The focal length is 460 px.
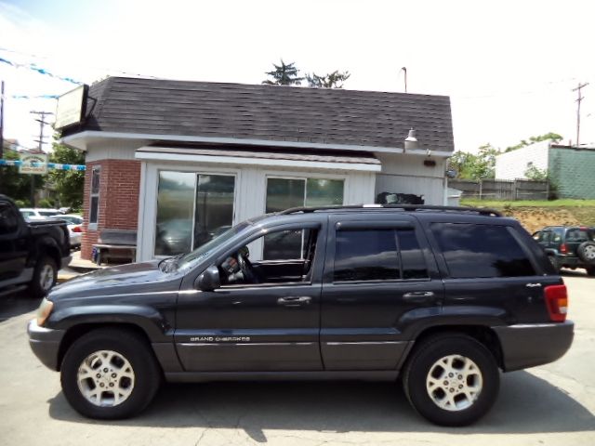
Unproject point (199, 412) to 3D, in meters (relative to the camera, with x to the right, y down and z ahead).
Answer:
(-0.84, 1.61, 3.96)

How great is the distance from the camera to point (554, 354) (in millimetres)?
3908

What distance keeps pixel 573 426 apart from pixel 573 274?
13709 millimetres

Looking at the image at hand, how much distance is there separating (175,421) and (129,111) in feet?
31.8

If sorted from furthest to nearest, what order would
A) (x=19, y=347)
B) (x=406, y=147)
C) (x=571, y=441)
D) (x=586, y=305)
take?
(x=406, y=147)
(x=586, y=305)
(x=19, y=347)
(x=571, y=441)

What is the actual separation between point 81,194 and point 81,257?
25536mm

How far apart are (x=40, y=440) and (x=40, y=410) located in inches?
23.4

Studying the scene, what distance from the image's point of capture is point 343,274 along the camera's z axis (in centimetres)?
388

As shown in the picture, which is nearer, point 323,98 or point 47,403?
point 47,403

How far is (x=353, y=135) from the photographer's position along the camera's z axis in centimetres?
1196

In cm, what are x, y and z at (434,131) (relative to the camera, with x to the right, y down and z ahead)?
(362, -242, 1225)

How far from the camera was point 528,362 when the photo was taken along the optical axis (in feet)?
12.8

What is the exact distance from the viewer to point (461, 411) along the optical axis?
379 cm

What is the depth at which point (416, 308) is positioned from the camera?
3807 mm

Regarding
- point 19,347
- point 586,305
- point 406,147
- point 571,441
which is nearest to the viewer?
point 571,441

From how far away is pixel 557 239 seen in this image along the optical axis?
595 inches

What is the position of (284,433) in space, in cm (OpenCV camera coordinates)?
(-10, 164, 361)

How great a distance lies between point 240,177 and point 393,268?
754 cm

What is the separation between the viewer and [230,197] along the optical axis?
11094 mm

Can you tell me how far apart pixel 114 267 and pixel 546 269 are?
410 cm

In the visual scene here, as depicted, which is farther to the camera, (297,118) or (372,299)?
(297,118)

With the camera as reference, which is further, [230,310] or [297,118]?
[297,118]

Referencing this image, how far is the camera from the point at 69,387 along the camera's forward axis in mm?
3732
